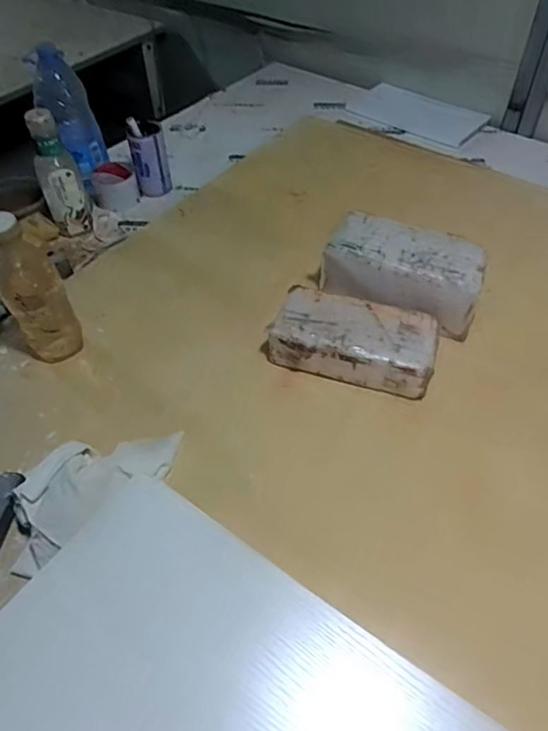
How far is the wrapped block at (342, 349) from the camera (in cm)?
70.0
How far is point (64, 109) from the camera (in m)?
0.892
